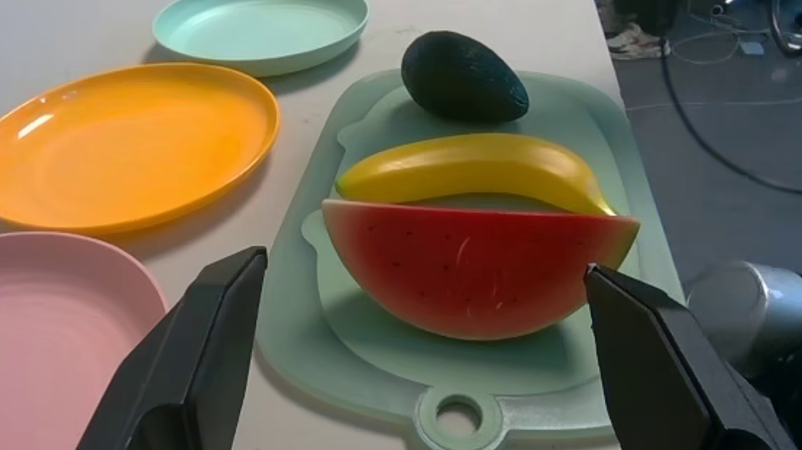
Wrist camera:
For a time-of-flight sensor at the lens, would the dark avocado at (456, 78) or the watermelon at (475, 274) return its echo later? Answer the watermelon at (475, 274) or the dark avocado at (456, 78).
the dark avocado
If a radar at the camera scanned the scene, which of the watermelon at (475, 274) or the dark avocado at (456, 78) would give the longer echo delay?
the dark avocado
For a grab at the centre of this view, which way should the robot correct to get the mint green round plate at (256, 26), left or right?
left
